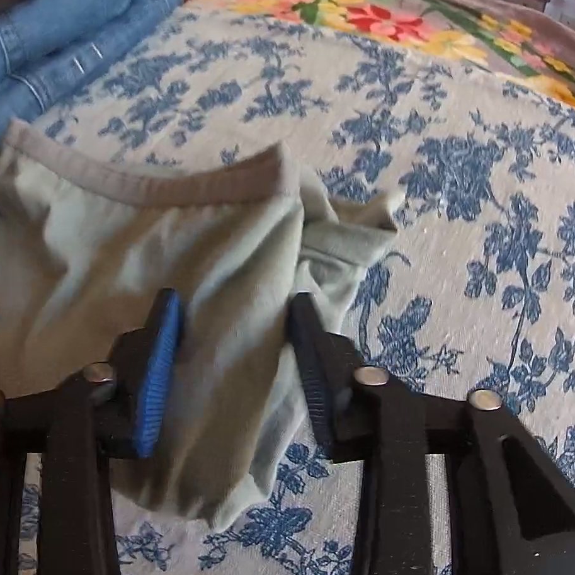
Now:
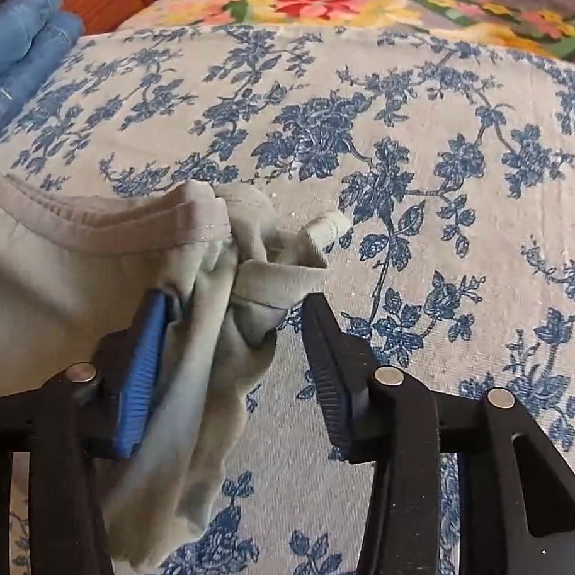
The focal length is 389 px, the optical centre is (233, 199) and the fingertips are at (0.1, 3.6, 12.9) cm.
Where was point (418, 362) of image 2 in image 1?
[541, 408]
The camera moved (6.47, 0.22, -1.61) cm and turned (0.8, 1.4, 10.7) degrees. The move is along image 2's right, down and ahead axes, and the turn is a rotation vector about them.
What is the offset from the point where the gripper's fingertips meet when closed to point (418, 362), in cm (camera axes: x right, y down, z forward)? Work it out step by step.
In image 1: (541, 408)
Lens distortion: too large to triangulate
Estimated depth ≈ 11.5 cm
Right of the camera ≈ 6.4 cm
Down from the camera ≈ 5.6 cm
From the fingertips = (right, down, depth) − fingertips = (6.4, 5.6, 11.5) − (0.1, 3.6, 12.9) = (6.3, 2.0, -1.4) cm
If I closed now, would that point be between the fingertips? no
